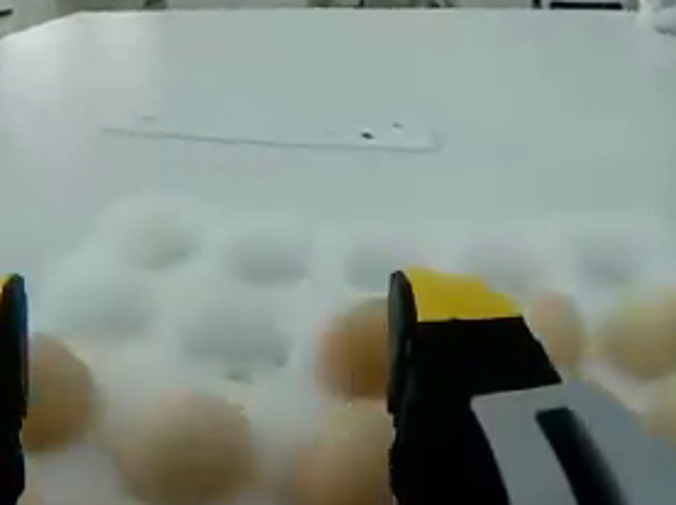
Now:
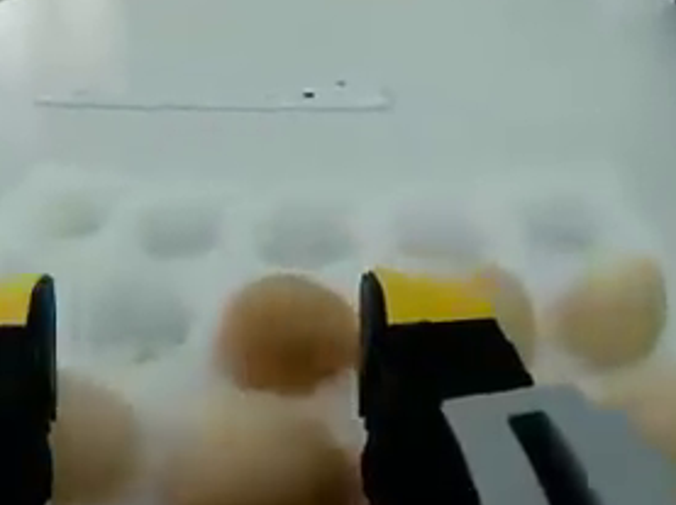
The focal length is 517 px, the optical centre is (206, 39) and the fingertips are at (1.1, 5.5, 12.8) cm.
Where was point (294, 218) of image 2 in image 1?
[353, 249]
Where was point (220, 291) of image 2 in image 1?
[295, 312]
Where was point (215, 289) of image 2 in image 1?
[290, 310]
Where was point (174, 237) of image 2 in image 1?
[248, 263]
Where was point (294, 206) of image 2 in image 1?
[353, 238]
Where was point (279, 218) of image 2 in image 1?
[339, 249]
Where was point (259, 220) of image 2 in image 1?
[321, 250]
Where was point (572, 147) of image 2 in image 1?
[608, 193]
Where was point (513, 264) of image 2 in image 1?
[561, 293]
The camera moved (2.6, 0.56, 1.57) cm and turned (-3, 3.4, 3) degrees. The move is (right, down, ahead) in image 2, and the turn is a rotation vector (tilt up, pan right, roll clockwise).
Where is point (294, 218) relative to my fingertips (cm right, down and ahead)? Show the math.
Match in image 1: (353, 249)
Lens distortion: too large to triangulate
Depth by eye ~ 20.5 cm
Right of the camera ~ 3.7 cm
Down from the camera ~ 7.5 cm
From the fingertips = (right, down, depth) - fingertips = (3.7, 7.5, 20.5) - (1.1, 5.5, 12.8) = (2.6, 2.0, 7.7) cm
If I closed now, would that point be between the fingertips? no
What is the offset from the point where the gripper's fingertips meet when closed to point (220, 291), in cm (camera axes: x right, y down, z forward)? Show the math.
Match in image 1: (295, 312)
Lens distortion: too large to triangulate
Depth by eye ~ 16.6 cm
Right of the camera ~ 0.5 cm
Down from the camera ~ 8.9 cm
From the fingertips = (right, down, depth) - fingertips = (0.5, 8.9, 16.6) - (1.1, 5.5, 12.8) = (-0.6, 3.4, 3.8) cm
If I closed now, would that point be between the fingertips? no
